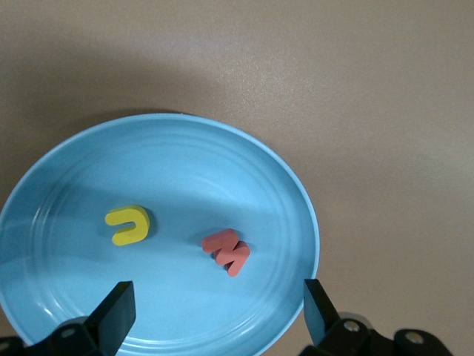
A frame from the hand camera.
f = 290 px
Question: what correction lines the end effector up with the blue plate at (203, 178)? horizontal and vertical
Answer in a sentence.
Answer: Move 0.5 in to the left and 2.3 in up to align with the blue plate at (203, 178).

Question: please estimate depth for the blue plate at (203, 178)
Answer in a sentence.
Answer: That's 7.4 in.

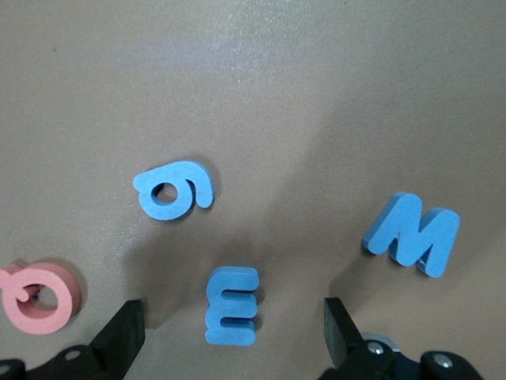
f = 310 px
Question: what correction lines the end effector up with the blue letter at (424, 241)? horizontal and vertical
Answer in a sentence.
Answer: Move 3.5 in to the right and 1.6 in up to align with the blue letter at (424, 241).

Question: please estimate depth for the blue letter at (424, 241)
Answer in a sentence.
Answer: That's 5.5 in.

